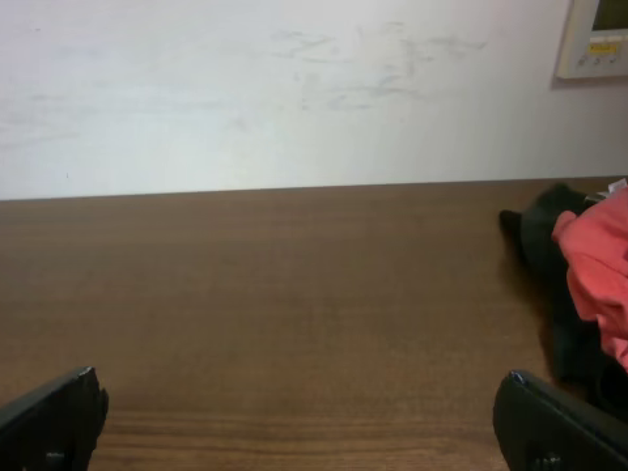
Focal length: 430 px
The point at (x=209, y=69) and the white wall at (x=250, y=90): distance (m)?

0.058 m.

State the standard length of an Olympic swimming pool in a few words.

50 metres long

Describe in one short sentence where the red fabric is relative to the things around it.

The red fabric is at the right edge, lying against the dark cloth item on the brown surface.

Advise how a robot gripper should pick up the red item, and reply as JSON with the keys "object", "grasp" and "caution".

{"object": "red fabric", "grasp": "pinch a raised fold and lift slowly", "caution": "avoid catching the dark item beside it"}

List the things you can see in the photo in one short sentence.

A scuffed white wall, a brown wood-like surface, red and dark cloth items, part of a pale device with a dark screen, and two dark gripper fingers are in view.

